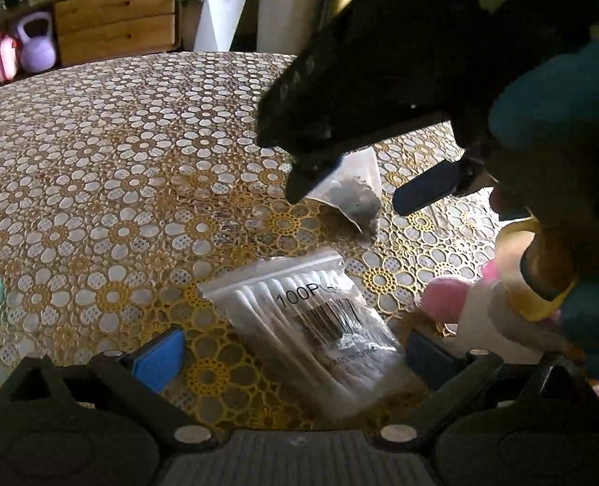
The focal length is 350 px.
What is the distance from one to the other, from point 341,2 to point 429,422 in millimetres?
1473

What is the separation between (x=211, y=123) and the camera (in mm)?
275

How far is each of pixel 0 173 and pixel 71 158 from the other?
7.1 centimetres

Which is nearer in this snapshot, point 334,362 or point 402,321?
point 334,362

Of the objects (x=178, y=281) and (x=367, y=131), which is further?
(x=178, y=281)

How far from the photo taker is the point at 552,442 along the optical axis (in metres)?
0.045

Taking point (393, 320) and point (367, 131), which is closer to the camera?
point (367, 131)

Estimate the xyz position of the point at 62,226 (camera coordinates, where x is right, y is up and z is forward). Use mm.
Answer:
(-148, 11, 182)

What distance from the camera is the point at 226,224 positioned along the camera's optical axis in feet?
0.671

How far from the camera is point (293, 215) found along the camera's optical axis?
217mm

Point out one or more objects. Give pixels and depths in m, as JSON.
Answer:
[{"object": "tea bag", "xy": [354, 198], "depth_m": 0.204}, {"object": "pink-and-white plush toy", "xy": [464, 305], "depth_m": 0.151}]

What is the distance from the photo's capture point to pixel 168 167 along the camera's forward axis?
0.231 metres

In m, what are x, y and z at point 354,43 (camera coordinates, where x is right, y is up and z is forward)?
(0.015, 0.055, 0.084)

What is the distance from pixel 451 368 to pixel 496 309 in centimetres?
4.4

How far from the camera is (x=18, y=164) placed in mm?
214

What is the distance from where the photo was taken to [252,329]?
14.2 cm

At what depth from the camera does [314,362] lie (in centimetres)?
12.9

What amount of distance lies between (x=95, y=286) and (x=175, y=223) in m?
0.061
